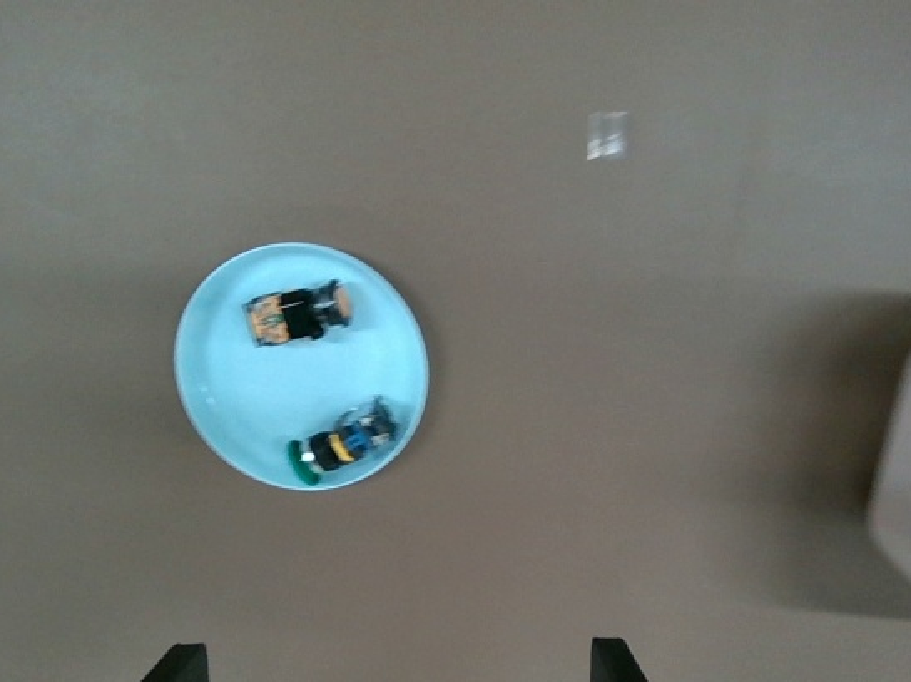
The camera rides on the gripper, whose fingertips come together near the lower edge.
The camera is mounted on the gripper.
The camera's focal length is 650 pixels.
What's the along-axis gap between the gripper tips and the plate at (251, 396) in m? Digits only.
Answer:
0.333
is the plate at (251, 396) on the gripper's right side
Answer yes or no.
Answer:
no
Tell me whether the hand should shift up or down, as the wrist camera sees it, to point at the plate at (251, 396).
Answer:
up
